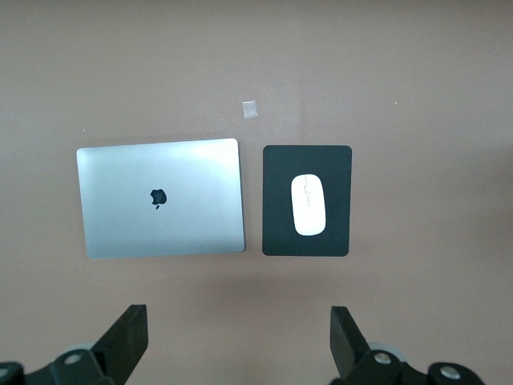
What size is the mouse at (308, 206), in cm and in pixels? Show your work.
Actual span ≈ 11.4 cm
Edge pixels: (305, 174), (311, 235)
Span in pixels = √((311 - 305)² + (235 - 174)²) = 61 px
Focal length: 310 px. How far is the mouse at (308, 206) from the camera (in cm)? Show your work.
Depth = focal length × actual span / span in pixels = 310 × 11.4 / 61 = 57.9 cm
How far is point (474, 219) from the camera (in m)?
0.574
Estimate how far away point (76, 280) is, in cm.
61.1
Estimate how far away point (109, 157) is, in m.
0.577
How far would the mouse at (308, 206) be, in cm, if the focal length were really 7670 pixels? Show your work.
Depth = focal length × actual span / span in pixels = 7670 × 11.4 / 61 = 1433.4 cm
